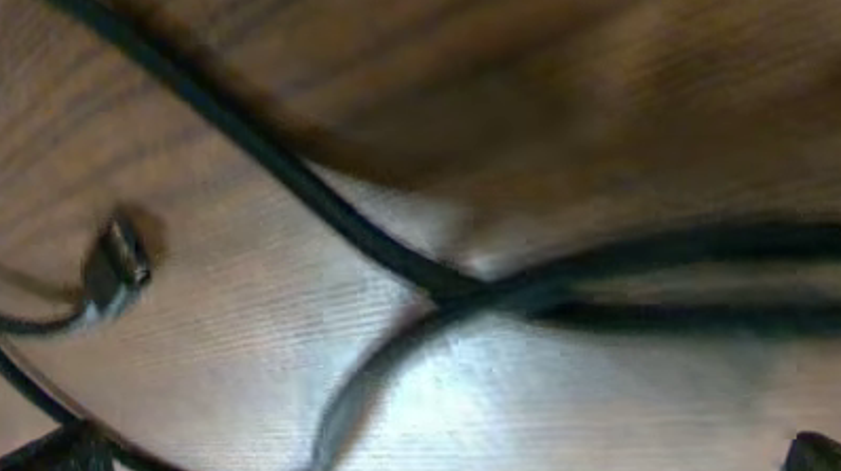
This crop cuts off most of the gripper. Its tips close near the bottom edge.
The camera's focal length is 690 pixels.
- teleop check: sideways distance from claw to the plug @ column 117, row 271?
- Roughly 7.7 centimeters to the left.
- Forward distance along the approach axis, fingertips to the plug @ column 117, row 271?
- Approx. 6.4 centimeters.
